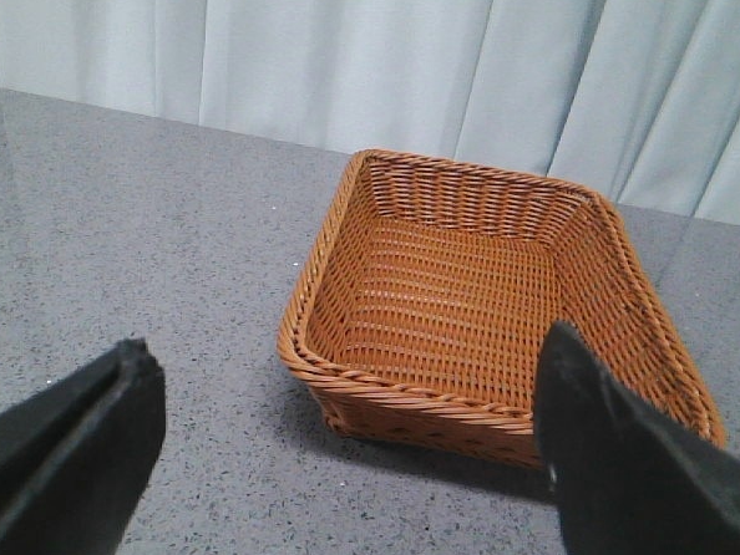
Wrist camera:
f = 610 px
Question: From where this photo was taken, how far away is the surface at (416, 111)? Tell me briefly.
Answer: 71.5 centimetres from the camera.

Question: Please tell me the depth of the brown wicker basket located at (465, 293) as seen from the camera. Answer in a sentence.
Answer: Its depth is about 50.3 centimetres.

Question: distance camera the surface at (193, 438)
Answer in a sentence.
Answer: The depth is 34.9 centimetres.

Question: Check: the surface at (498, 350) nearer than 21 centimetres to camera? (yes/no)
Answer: No.

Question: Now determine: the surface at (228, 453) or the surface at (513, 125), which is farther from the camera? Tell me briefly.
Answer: The surface at (513, 125), I'd say.

